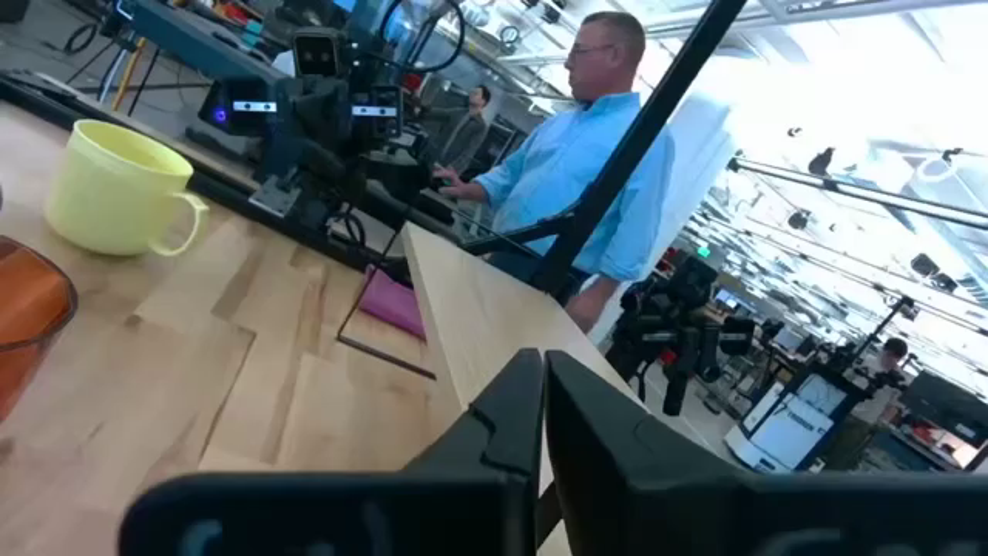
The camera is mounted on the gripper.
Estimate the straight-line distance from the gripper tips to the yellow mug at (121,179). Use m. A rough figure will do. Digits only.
0.43
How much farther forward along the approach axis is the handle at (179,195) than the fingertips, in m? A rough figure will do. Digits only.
0.34
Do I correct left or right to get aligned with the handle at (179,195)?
left
